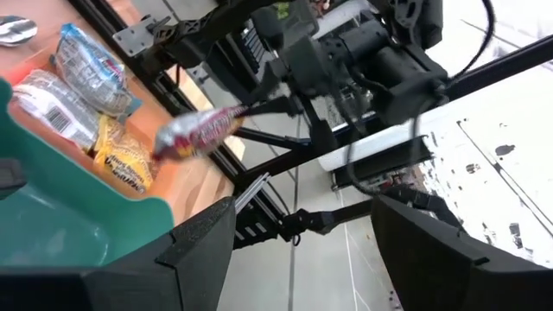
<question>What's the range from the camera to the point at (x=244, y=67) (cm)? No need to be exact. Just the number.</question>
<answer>105</answer>
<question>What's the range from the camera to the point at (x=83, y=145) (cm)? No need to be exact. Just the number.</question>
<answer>40</answer>
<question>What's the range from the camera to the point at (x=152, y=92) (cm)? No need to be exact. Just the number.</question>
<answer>62</answer>
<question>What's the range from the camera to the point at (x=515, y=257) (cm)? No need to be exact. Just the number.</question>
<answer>6</answer>
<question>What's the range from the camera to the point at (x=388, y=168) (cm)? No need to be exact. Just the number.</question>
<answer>474</answer>
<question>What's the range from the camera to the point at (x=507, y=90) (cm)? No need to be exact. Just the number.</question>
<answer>384</answer>
